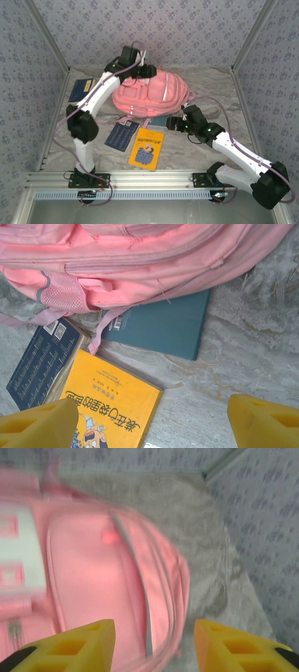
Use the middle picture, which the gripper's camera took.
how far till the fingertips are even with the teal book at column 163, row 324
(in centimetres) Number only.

15.0

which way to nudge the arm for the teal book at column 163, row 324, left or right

right

